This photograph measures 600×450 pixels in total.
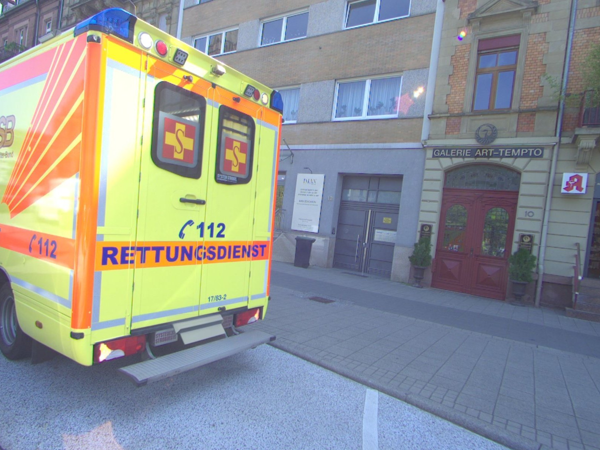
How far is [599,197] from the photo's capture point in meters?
10.2

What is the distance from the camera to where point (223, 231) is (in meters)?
3.48

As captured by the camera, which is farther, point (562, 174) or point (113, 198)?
point (562, 174)

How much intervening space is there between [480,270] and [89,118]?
1172 centimetres

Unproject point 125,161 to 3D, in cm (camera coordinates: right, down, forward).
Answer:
(-126, -44, 266)

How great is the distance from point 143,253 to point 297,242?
1220 cm

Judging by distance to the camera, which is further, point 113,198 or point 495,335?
point 495,335

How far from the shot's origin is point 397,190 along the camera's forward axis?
44.5ft

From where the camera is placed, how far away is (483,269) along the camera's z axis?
37.9ft

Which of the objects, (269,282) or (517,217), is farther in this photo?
(517,217)

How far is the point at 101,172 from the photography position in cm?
245

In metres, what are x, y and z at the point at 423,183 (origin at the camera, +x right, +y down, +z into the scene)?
(4.11, -1.34, 12.50)

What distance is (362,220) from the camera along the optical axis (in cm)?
1415

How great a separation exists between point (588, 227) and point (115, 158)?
1176cm

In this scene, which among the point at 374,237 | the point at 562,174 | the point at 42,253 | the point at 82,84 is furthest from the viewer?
the point at 374,237

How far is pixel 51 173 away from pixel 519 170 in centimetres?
1179

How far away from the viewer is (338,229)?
14546 mm

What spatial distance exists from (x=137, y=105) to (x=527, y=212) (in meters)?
11.1

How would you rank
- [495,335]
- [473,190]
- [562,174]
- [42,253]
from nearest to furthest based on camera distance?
[42,253], [495,335], [562,174], [473,190]

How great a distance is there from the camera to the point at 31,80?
2917 mm

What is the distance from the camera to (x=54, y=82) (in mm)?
2767

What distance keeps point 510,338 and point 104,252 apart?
644cm

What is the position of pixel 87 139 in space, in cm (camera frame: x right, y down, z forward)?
(-143, -55, 247)
